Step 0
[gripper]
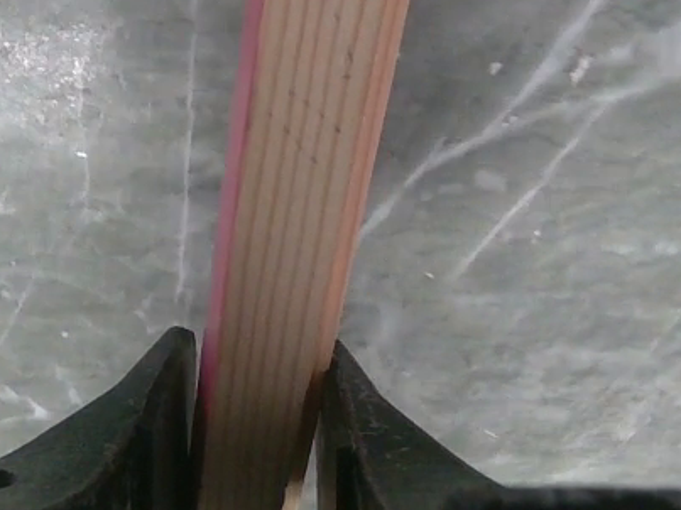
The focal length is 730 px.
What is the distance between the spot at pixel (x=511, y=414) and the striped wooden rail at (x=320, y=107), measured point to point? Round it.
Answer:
18 centimetres
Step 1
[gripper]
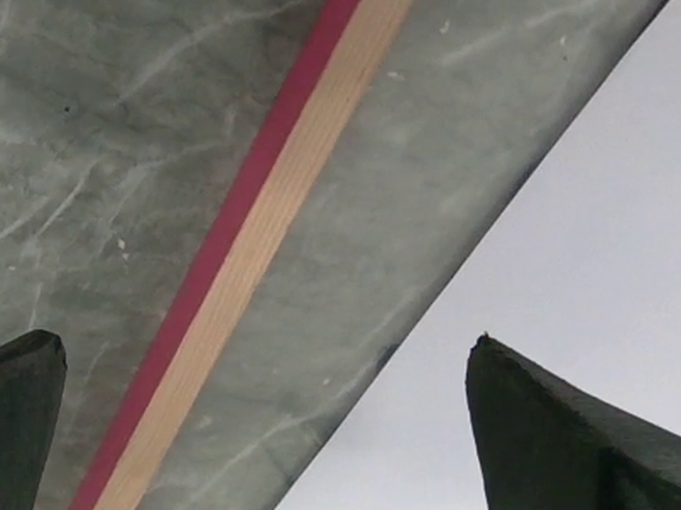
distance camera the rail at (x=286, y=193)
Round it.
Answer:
22 centimetres
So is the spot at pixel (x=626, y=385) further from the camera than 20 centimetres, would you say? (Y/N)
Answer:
Y
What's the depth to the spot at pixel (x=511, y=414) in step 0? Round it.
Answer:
24 centimetres
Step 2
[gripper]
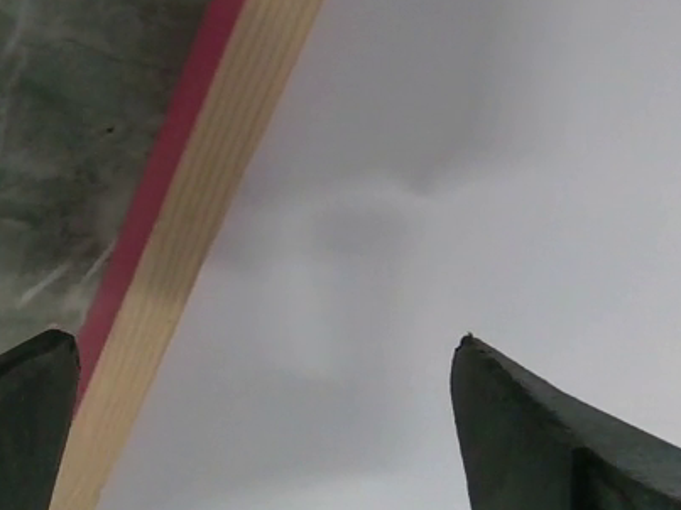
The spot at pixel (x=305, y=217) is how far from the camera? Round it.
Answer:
19 centimetres
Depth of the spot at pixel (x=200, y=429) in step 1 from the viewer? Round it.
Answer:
27 centimetres
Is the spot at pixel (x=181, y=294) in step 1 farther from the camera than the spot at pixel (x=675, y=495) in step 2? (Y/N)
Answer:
Y
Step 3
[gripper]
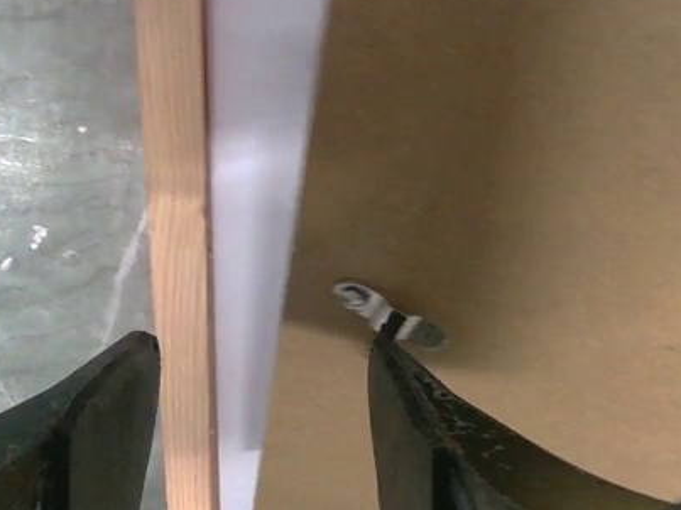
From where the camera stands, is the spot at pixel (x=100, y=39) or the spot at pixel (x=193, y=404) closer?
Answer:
the spot at pixel (x=100, y=39)
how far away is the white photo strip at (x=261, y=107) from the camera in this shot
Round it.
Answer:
19 centimetres
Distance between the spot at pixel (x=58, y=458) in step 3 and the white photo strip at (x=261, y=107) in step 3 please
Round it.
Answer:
13 centimetres
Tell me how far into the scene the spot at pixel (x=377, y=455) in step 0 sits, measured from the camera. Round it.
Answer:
8 centimetres
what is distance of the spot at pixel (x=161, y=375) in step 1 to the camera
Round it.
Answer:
24 centimetres
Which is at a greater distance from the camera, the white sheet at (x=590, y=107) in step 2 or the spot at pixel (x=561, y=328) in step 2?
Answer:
the spot at pixel (x=561, y=328) in step 2
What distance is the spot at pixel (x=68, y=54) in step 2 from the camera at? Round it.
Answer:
14 centimetres
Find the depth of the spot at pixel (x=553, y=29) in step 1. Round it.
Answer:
24 centimetres
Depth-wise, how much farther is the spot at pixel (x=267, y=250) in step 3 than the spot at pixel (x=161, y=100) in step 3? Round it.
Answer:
5 centimetres
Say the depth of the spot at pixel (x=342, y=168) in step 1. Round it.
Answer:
24 centimetres
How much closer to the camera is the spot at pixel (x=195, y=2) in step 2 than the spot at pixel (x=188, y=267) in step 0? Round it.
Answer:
4 centimetres
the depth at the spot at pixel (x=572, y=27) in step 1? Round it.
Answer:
25 centimetres
